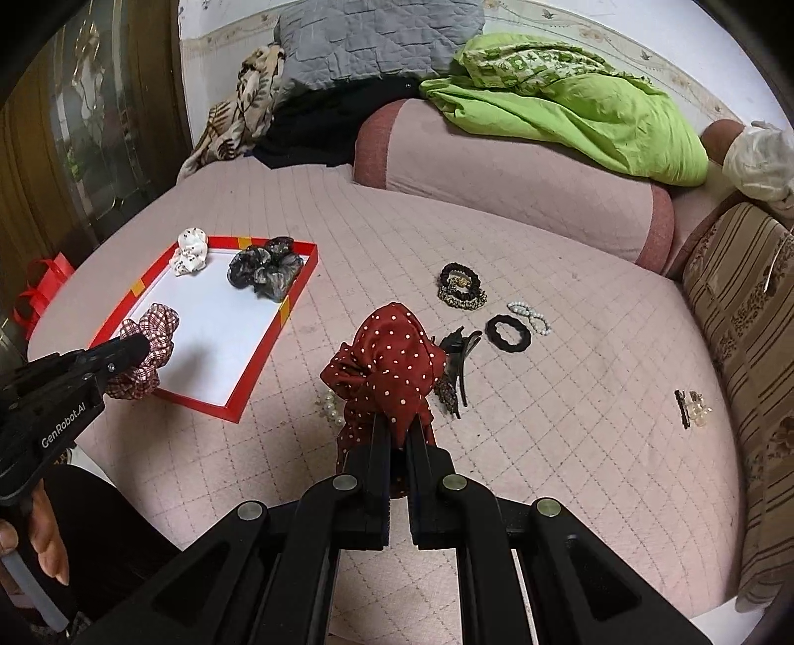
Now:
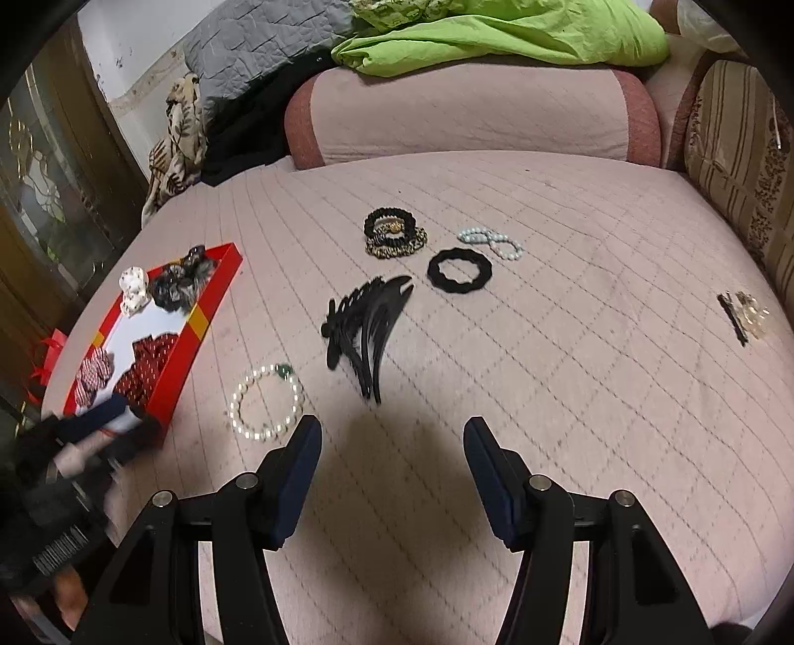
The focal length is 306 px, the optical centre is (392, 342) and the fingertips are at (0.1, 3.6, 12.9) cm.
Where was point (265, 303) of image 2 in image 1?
[349, 315]
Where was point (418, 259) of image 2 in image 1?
[478, 315]
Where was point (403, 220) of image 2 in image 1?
[470, 279]
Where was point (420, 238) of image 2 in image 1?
[482, 299]
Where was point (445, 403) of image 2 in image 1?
[496, 426]
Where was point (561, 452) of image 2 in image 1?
[561, 469]
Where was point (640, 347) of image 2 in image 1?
[616, 415]
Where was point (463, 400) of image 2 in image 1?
[507, 426]
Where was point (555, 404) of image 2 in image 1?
[560, 440]
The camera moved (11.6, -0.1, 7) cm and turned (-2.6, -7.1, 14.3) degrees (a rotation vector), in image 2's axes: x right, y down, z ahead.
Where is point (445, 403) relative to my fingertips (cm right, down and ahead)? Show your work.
In image 1: (496, 426)
Lens distortion: too large to triangulate
Depth ≈ 19.5 cm
Right of the camera ≈ 3.5 cm
Down from the camera ≈ 4.0 cm
Offset = (right, down, depth) - fingertips = (3.5, 4.0, 19.5) - (0.1, 3.6, 12.9) = (3.4, 0.4, 6.6) cm
Would closing now pinch that exact spot? no
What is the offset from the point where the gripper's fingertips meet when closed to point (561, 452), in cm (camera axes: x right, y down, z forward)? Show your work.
In image 1: (561, 469)
Lens distortion: too large to triangulate
Depth ≈ 15.6 cm
Right of the camera ≈ 10.2 cm
Down from the camera ≈ 6.6 cm
Offset = (right, down, depth) - fingertips = (10.2, 6.6, 15.6) - (0.1, 3.6, 12.9) = (10.1, 3.0, 2.7) cm
Would closing now pinch that exact spot? no
